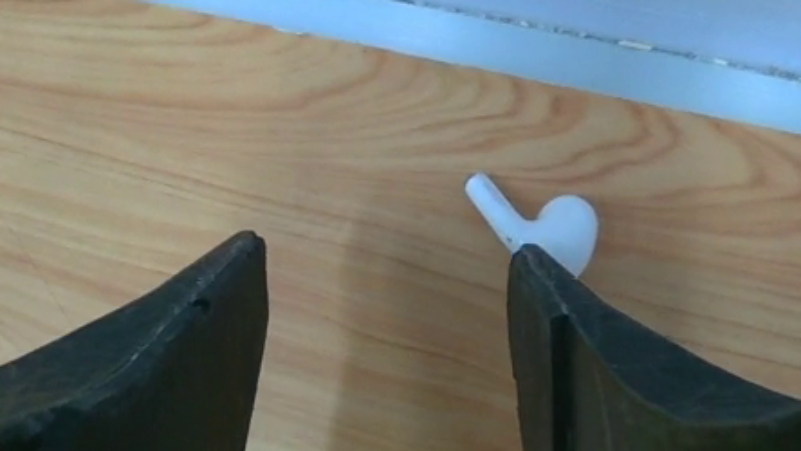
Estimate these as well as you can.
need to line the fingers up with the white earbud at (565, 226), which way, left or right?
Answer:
right
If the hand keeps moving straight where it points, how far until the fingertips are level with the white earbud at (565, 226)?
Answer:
0.010 m
